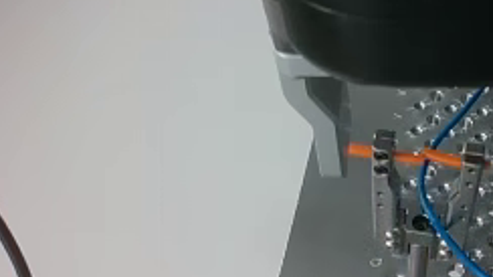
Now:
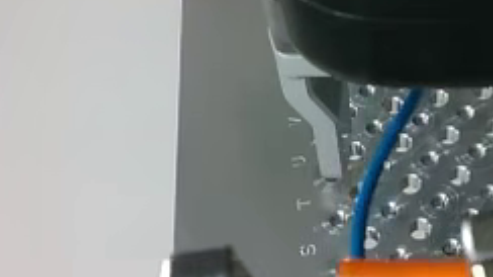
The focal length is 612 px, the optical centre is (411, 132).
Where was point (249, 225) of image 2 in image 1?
[353, 173]
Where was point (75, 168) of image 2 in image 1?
[251, 109]
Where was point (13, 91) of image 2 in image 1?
[220, 49]
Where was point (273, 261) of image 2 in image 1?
[363, 198]
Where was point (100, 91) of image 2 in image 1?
[276, 64]
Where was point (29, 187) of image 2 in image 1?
[221, 113]
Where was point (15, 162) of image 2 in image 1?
[215, 95]
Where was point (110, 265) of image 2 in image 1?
[262, 174]
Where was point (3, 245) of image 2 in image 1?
[199, 144]
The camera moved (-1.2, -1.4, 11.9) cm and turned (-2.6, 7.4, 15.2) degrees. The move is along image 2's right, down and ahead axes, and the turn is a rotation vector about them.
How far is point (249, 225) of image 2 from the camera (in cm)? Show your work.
Match in image 1: (353, 173)
Lens distortion: small
Corrected for the turn = (353, 173) rotated by (2.6, -7.4, -15.2) degrees = (282, 171)
Parallax in y = 171 - 225 = -54 px
Pixels from centre = 171 - 132 = 39 px
Depth = (focal length × move down - pixels from centre × move ahead) / parallax = (612 × (-1.4) - 39 × 11.9) / (-54) = (-856.8 - 464.1) / (-54) = -1320.9 / (-54) = 24.5 cm
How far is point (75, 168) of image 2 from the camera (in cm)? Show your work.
Match in image 1: (251, 109)
Lens distortion: small
Corrected for the turn = (251, 109) rotated by (2.6, -7.4, -15.2) degrees = (160, 135)
Parallax in x = 160 - 75 = 85 px
Pixels from centre = 160 - 411 = -251 px
Depth = (focal length × move right - pixels from centre × move ahead) / parallax = (612 × (-1.2) - (-251) × 11.9) / 85 = (-734.4 - (-2986.9)) / 85 = 2252.5 / 85 = 26.5 cm
